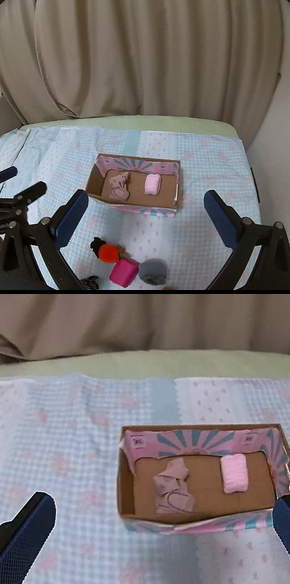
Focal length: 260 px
As far as I can tell, the open cardboard box at (209, 478) is 52 cm from the camera.
The spot at pixel (42, 351) has a depth from the camera of 76 cm.
In camera coordinates, the spot at pixel (219, 566) has a depth of 42 cm.
Along the camera's viewing axis, the blue checked bedspread at (64, 485) is 53 cm out.
Comparing how far the spot at pixel (234, 551) and the spot at pixel (210, 457) are from the camera, the nearer is the spot at pixel (234, 551).
The depth of the spot at pixel (137, 500) is 50 cm.
As far as I can tell, the spot at pixel (229, 471) is 49 cm from the camera.
The distance from the open cardboard box at (209, 478) to the spot at pixel (42, 351) is 64 cm.
